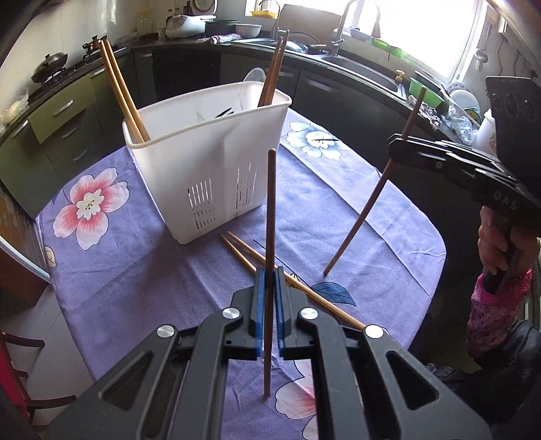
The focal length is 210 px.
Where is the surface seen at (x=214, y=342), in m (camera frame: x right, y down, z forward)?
(-0.019, 0.041, 0.061)

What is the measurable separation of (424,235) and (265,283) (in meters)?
0.360

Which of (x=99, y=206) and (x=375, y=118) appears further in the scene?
(x=375, y=118)

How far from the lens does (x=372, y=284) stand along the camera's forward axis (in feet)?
0.825

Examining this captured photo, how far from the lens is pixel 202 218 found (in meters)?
0.225

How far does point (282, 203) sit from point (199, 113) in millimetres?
174

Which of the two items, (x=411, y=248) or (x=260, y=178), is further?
(x=411, y=248)

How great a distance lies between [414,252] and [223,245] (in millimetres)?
307

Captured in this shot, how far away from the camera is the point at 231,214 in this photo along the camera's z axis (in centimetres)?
25.9

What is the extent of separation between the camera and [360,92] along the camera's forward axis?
56.8cm

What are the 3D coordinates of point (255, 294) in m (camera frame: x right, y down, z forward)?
(-0.006, 0.034, 0.093)

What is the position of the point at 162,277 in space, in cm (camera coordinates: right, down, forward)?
(-12.6, 6.5, 22.0)

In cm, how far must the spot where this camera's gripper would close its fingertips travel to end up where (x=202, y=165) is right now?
10.5

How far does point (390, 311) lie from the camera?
232 mm

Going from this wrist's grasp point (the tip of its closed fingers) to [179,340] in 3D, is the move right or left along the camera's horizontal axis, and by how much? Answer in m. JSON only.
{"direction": "left", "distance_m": 0.033}

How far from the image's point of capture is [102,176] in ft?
0.941

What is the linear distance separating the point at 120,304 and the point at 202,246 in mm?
134

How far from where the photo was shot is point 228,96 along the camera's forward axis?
182 millimetres

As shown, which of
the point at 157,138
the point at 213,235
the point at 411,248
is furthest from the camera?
the point at 411,248

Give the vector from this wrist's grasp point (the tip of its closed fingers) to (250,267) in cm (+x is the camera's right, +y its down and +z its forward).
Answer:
(-2.1, 1.8, 11.2)

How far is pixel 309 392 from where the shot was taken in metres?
0.169

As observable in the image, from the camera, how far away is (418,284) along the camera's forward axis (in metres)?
0.258

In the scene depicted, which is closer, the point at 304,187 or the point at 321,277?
the point at 321,277

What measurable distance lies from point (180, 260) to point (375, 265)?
264 millimetres

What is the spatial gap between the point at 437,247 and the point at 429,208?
20.65 inches

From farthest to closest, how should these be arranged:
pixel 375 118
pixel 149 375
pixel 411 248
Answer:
pixel 375 118, pixel 411 248, pixel 149 375

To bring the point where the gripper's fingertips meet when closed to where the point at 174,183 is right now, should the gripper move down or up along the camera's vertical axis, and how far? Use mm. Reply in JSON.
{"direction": "up", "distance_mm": 67}
